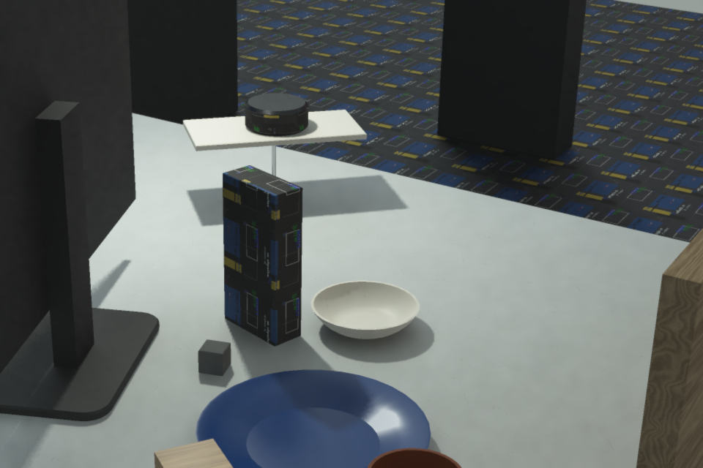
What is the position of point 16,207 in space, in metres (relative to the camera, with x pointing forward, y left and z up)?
(1.207, 0.311, 0.025)

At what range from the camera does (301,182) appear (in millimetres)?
1859

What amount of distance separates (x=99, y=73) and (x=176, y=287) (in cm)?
27.7

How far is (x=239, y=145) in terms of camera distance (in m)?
1.69

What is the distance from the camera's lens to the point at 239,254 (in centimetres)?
141.5

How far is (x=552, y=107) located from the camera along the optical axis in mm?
3672

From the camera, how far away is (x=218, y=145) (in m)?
1.68

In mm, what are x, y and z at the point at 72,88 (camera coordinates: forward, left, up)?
(1336, 286, 150)

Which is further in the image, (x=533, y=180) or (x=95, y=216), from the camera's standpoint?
(x=533, y=180)

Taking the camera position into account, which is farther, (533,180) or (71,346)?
(533,180)

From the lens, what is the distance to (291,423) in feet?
4.15

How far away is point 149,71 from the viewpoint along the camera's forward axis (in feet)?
11.91

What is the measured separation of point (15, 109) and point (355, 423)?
43.9 centimetres

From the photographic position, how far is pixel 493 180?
11.722 ft

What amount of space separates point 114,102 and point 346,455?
51.7 cm

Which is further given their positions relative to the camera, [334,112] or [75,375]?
[334,112]

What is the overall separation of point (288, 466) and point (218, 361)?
188 millimetres
